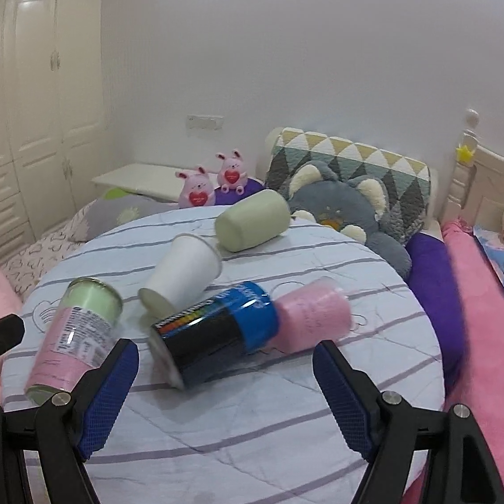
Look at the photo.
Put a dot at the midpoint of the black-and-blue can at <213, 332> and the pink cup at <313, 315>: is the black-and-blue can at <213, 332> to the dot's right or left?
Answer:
left
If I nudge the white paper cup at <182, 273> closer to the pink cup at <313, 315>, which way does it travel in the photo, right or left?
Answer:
right
